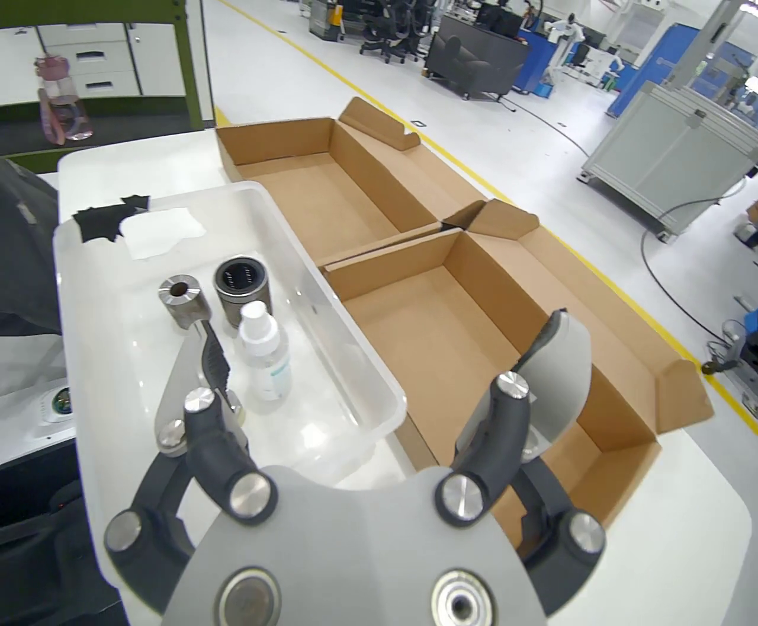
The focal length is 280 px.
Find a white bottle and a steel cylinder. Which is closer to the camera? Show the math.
White bottle: pixel (263, 350), depth ≈ 20.7 cm
Steel cylinder: pixel (182, 299), depth ≈ 27.6 cm
Depths: 20.7 < 27.6
Closer: white bottle
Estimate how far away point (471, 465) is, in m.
0.07
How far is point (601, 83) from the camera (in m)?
5.37
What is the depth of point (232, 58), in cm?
243.9
